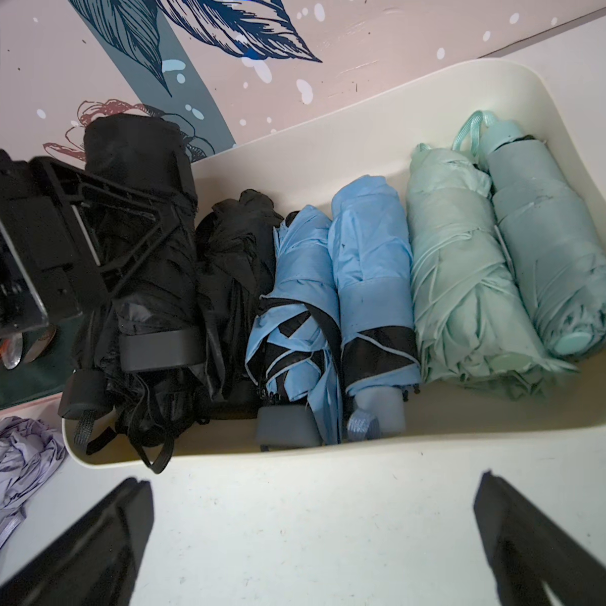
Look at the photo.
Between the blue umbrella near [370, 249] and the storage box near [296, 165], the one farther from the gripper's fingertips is the storage box.
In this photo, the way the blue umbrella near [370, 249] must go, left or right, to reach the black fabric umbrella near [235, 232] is left.
